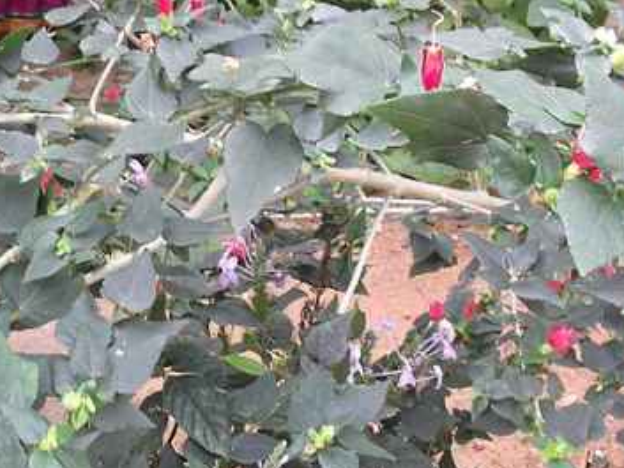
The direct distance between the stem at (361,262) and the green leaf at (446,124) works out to 1 ft.
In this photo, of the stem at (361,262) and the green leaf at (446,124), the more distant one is the stem.
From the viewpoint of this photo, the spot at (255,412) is 5 ft away.
